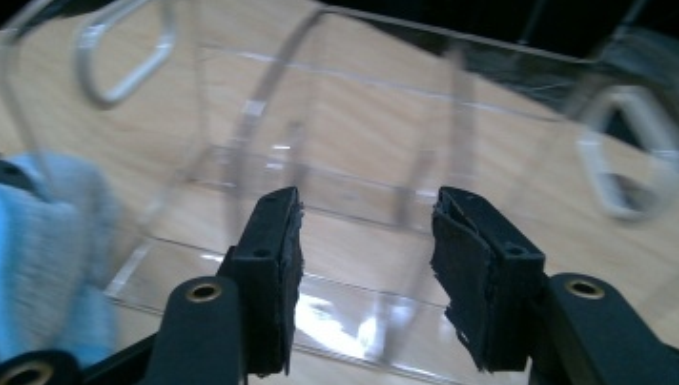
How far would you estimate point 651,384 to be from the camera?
0.166 ft

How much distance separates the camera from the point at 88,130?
0.316 metres

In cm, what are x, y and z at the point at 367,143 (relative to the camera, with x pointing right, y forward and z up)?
(2.4, 35.6, 4.2)

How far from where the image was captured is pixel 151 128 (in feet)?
1.077

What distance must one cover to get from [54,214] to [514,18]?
2.255m

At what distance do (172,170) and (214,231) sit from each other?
0.067 meters

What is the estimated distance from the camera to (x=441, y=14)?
169.1cm

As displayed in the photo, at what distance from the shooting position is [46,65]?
1.211 ft

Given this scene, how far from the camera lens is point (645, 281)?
0.289m

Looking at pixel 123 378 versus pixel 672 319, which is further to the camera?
pixel 672 319

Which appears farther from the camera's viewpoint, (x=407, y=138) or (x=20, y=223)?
(x=407, y=138)

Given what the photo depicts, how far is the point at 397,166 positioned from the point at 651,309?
197 mm

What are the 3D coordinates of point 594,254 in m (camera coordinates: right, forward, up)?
(0.184, 0.301, -0.045)

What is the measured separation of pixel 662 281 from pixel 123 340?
1.137ft

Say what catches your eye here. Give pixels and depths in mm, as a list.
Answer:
- organizer (361, 105): 400 mm
- cloth (21, 239): 136 mm

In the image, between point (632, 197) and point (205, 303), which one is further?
point (632, 197)

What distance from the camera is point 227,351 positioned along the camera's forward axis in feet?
0.181

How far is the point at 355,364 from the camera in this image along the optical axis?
8.51 inches
